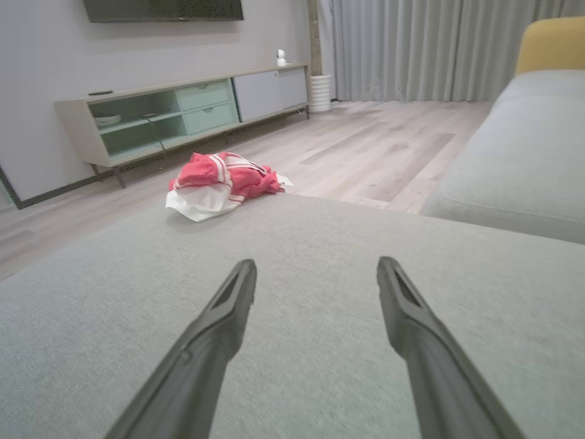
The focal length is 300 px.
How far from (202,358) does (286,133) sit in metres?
2.744

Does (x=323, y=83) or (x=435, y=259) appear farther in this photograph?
(x=323, y=83)

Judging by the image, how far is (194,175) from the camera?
42.8 cm

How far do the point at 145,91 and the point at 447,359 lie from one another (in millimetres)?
2203

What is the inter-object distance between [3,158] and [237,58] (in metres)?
1.840

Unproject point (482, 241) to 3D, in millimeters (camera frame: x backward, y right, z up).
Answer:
(-317, 211, -24)

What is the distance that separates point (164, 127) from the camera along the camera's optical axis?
2.160m

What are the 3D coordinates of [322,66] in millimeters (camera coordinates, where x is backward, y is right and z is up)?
(-3393, 328, 1673)

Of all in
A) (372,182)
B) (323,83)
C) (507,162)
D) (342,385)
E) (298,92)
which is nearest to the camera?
(342,385)

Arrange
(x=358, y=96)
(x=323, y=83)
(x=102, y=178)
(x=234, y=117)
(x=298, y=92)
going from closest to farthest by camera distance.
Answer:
(x=102, y=178), (x=234, y=117), (x=298, y=92), (x=323, y=83), (x=358, y=96)

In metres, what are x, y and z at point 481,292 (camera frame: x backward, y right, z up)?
(-0.240, 0.161, -0.062)

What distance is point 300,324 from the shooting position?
0.240 m

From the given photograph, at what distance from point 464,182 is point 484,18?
10.662 ft

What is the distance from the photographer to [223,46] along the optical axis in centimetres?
260.2

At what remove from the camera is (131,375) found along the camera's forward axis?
0.757 ft

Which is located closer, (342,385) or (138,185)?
(342,385)

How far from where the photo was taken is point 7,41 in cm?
162.3

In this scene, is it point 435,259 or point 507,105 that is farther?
point 507,105

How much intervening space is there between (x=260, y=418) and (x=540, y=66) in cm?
278.2

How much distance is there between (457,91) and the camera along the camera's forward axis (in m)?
3.160

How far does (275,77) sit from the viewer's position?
8.660 feet

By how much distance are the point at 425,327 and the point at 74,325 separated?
1.133ft

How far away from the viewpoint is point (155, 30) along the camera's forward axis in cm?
218.6
